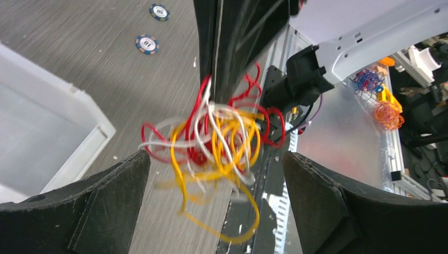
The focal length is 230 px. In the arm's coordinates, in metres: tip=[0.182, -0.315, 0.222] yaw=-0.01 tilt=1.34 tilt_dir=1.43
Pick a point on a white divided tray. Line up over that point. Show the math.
White divided tray: pixel (58, 129)
Spot straight below the gripper: (219, 155)
Gap right in the image ≈ -0.125 m
Gap up in the image ≈ 0.075 m
Image right, in the arm's axes = (cos(yaw), sin(yaw)) = (cos(-0.01), sin(-0.01)) = (1.000, -0.010)
Image up, in the arm's axes = (-sin(yaw), cos(yaw)) = (0.010, 1.000)
Move = gap right × image right + gap up × image up = -0.125 × (1.000, -0.010) + 0.075 × (0.010, 1.000) = (-0.124, 0.076) m
New position = tip + move = (0.182, -0.315) + (-0.124, 0.076) = (0.058, -0.239) m
Distance to move = √((-0.124)² + 0.076²) = 0.145 m
Lined up already (within 0.02 m)? 0.145 ≥ 0.02, so no
